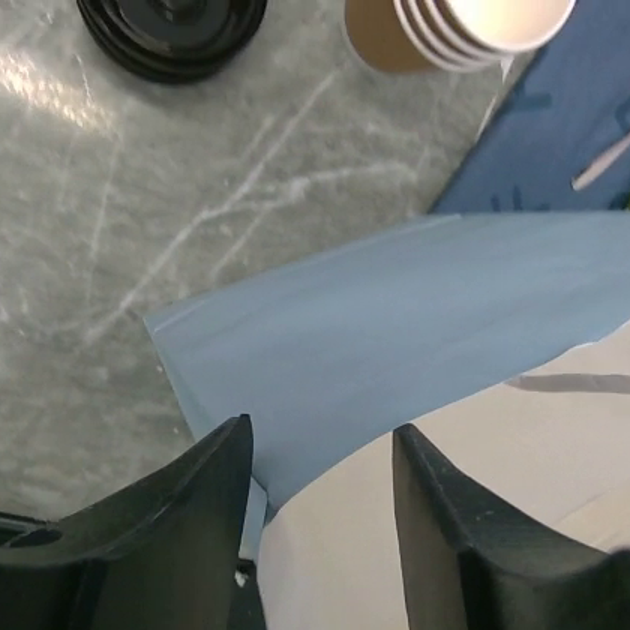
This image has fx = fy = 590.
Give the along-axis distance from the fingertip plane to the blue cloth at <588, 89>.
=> Around 37.6 cm
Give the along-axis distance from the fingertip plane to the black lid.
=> Around 23.2 cm
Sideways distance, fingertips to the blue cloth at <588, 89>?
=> Right by 19.2 cm
